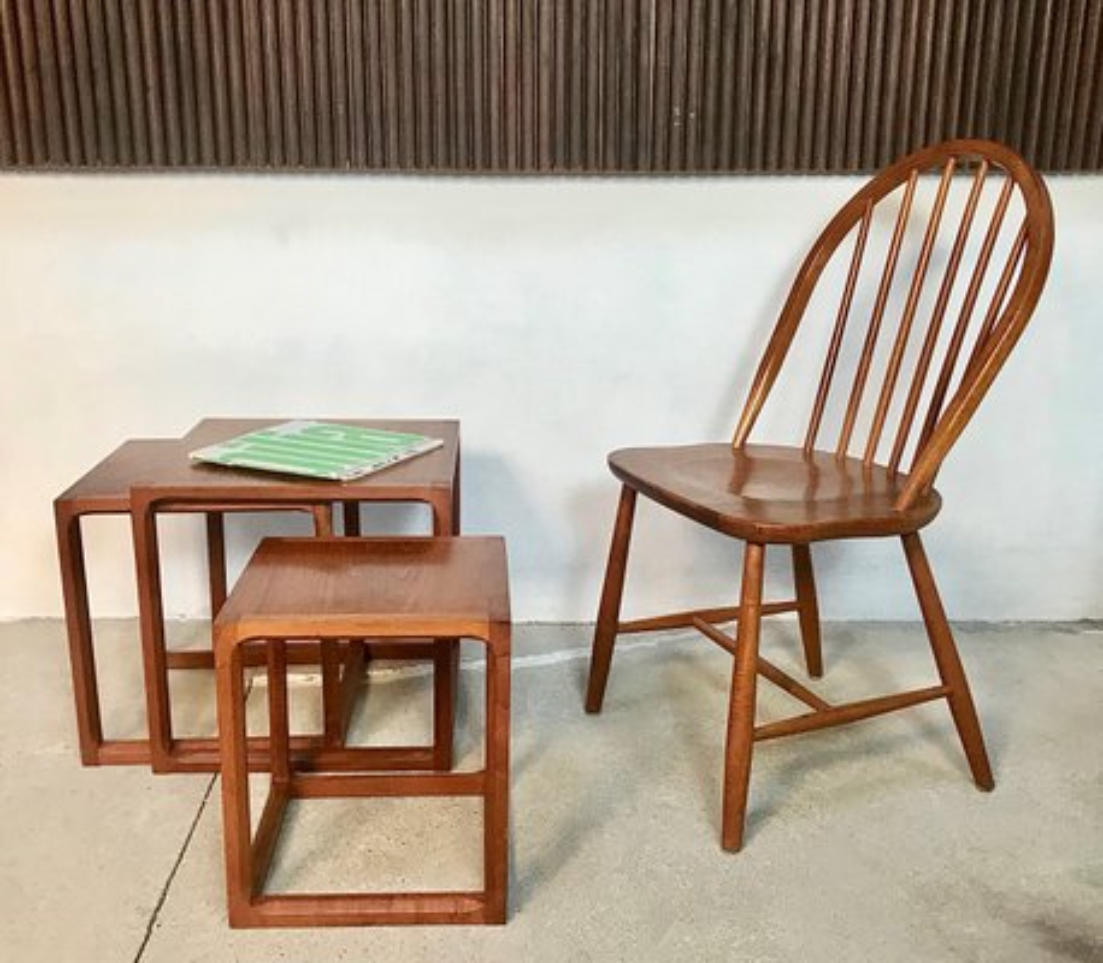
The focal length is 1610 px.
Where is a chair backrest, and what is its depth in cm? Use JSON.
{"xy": [916, 304], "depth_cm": 204.7}
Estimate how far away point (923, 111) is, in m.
2.21
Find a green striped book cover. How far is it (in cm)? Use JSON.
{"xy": [316, 448], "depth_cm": 194.0}
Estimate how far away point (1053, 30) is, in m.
2.19
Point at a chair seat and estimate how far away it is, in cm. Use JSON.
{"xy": [774, 492], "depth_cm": 186.5}
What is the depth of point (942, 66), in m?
2.19
